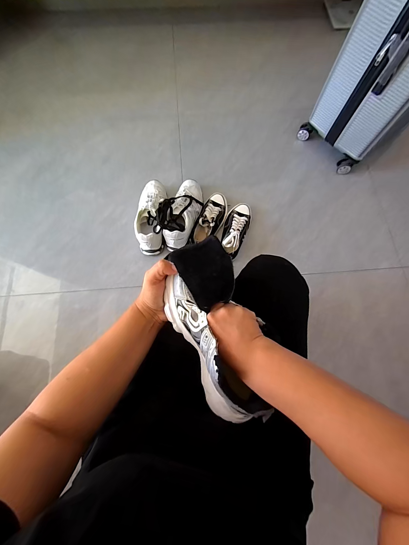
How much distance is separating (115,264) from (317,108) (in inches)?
38.87

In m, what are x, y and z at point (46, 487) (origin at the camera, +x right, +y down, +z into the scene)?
(-0.174, 0.237, 0.256)

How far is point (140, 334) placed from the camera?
342mm

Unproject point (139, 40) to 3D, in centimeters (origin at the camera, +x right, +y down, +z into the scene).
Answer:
(-33.5, -118.9, 119.2)

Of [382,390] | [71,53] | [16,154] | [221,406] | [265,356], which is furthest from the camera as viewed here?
[71,53]

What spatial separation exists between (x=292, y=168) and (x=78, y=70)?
1.197m

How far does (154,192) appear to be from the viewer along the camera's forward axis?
2.827 ft

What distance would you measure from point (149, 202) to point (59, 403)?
0.664 m

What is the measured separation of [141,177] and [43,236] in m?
0.433

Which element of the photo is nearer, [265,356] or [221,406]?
[265,356]

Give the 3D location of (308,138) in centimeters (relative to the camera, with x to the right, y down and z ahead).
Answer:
(47.2, -60.9, 105.5)

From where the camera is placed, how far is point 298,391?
258mm

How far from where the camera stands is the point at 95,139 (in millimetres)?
1056

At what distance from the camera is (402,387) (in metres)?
0.766

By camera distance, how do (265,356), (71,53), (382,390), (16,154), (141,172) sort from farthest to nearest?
(71,53) > (16,154) > (141,172) > (382,390) > (265,356)

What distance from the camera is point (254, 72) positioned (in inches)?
48.28

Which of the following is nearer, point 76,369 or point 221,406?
point 76,369

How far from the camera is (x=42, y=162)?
1017mm

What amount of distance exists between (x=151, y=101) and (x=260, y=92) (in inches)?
20.83

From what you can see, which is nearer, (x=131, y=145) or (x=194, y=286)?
(x=194, y=286)

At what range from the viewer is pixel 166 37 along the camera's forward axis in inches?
47.42

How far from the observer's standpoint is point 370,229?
935 mm

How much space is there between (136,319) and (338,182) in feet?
3.507
